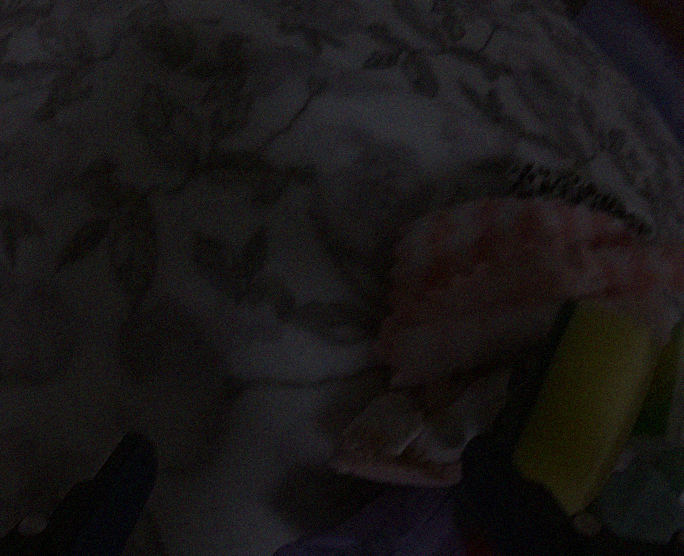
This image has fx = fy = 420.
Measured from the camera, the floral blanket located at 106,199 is 5.8 inches away.
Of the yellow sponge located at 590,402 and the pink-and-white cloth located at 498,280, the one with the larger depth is the pink-and-white cloth.
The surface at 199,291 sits 5.8 inches from the camera.
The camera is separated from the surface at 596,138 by 9.8 inches.
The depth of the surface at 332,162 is 7.1 inches.
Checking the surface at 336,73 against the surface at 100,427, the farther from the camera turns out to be the surface at 336,73.
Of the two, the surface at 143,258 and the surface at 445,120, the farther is the surface at 445,120.
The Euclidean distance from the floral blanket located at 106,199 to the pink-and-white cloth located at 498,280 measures 6.1 inches.
